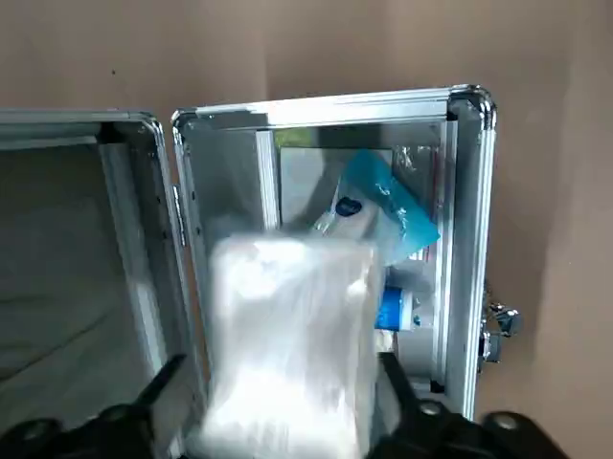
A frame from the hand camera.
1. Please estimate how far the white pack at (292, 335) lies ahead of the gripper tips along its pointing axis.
1.4 centimetres
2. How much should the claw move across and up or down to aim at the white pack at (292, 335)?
right by 0.2 centimetres and up by 0.5 centimetres
